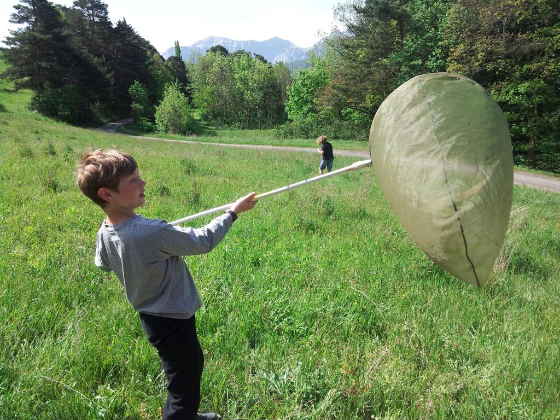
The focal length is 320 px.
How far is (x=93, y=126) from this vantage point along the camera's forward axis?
135 feet

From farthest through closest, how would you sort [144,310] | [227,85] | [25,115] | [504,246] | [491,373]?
[227,85] → [25,115] → [504,246] → [491,373] → [144,310]

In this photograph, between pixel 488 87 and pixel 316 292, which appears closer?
pixel 316 292

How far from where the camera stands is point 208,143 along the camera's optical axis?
29.0 meters

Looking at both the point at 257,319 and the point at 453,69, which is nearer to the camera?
the point at 257,319

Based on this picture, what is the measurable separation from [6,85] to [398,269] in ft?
188

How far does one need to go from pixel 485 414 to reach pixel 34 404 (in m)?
3.09

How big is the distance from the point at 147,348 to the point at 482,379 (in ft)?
8.69

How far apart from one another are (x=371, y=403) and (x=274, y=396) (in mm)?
714

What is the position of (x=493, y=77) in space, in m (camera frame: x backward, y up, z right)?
(-21.14, 8.76, 14.16)

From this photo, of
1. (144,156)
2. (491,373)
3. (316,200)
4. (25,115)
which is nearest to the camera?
(491,373)

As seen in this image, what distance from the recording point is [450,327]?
3156mm

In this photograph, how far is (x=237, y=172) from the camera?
36.0 feet

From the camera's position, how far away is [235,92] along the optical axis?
195 ft

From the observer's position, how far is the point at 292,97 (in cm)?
5156

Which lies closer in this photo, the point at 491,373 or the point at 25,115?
the point at 491,373

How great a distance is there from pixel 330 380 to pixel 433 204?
1.63 m

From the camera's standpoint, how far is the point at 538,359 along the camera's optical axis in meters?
2.70

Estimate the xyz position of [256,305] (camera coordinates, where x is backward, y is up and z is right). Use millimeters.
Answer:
(-3266, -983, -244)

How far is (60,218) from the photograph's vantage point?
5.32 m

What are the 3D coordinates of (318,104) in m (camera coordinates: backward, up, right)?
(-43.72, 14.51, 5.29)

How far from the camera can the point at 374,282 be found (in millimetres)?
3896

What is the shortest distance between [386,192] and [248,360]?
1.75 metres
